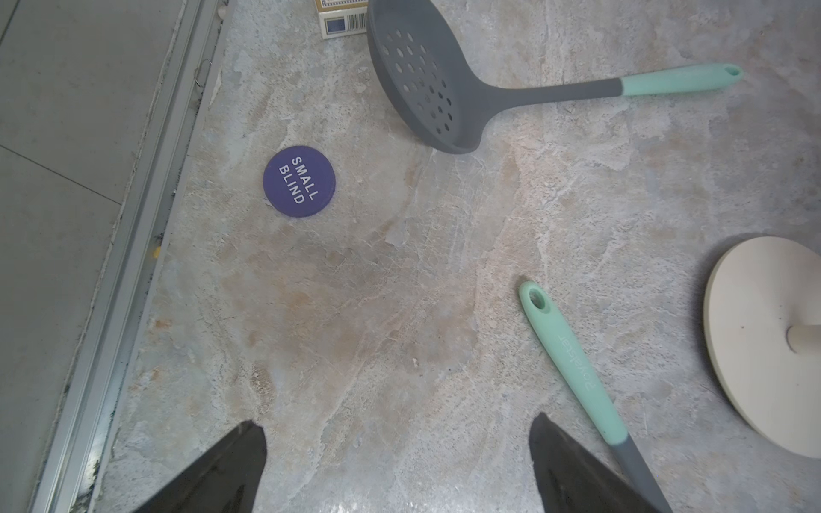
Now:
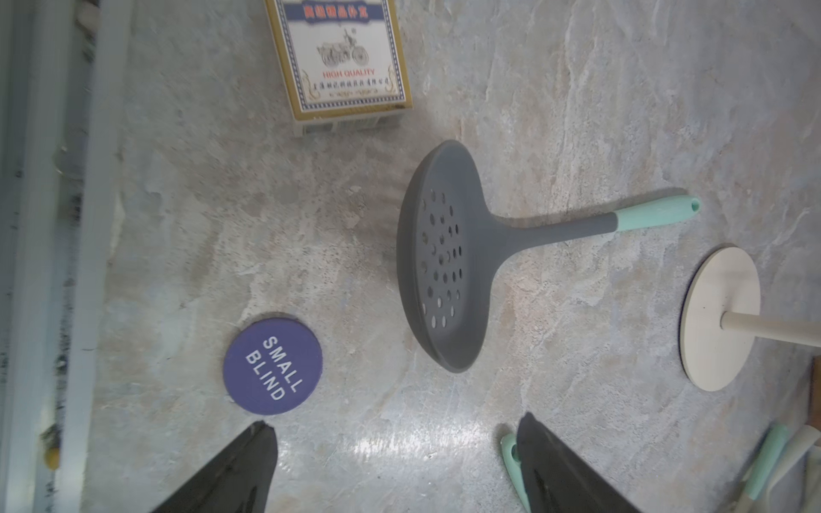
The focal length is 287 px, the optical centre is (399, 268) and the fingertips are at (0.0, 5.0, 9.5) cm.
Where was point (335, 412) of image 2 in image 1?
[344, 228]
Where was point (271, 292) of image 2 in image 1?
[301, 131]
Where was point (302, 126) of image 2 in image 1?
[324, 21]
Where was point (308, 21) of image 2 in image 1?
out of view
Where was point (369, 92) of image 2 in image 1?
out of view
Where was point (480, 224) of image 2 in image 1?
[468, 84]
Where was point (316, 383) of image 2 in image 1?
[329, 200]
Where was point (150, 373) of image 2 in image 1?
[219, 176]
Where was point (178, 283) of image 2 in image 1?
[244, 122]
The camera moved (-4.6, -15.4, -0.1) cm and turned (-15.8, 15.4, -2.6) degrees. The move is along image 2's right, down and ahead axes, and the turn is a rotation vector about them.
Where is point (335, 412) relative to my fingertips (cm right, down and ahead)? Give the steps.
Match in image 1: (344, 228)
Lens distortion: small
With the camera's turn undone = (344, 228) rotated by (15.8, -15.4, 2.6) degrees = (252, 128)
Parallax in y = 128 - 412 = -284 px
Pixels from centre = 128 - 268 = -140 px
Depth = (focal length × move down - pixels from centre × move ahead) / parallax = (287 × (-15.4) - (-140) × (-0.1)) / (-284) = (-4419.8 - 14) / (-284) = -4433.8 / (-284) = 15.6 cm
Right of the camera ≈ -3.5 cm
Down from the camera ≈ 7.3 cm
From the fingertips = (right, down, depth) - fingertips = (-3.5, 7.3, 15.6) - (0.0, 5.0, 9.5) = (-3.5, 2.3, 6.1) cm
If I closed now, would that point be between the fingertips? no
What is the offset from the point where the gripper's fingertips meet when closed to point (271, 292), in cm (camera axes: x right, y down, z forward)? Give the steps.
Match in image 1: (301, 131)
Lens distortion: small
With the camera's turn undone = (301, 131) rotated by (15.8, -15.4, 2.6) degrees = (178, -30)
Parallax in y = -30 - 292 = -322 px
Pixels from centre = -30 - 268 = -298 px
Depth = (focal length × move down - pixels from centre × move ahead) / parallax = (287 × (-15.4) - (-298) × (-0.1)) / (-322) = (-4419.8 - 29.8) / (-322) = -4449.6 / (-322) = 13.8 cm
Right of the camera ≈ -6.1 cm
Down from the camera ≈ 1.0 cm
From the fingertips = (right, down, depth) - fingertips = (-6.1, 1.0, 13.8) - (0.0, 5.0, 9.5) = (-6.1, -4.0, 4.3) cm
If I closed now, would that point be between the fingertips? no
